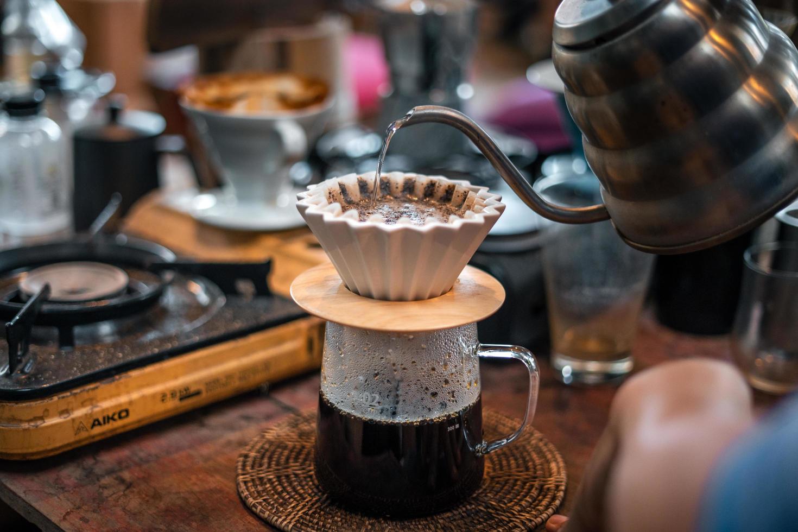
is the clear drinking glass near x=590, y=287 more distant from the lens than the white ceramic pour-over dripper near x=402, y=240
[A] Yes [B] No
A
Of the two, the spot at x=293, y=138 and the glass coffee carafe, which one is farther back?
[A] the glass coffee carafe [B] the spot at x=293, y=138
B
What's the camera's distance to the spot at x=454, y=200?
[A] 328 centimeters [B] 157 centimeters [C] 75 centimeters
C
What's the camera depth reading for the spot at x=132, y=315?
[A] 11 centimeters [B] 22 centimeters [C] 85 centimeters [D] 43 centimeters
C
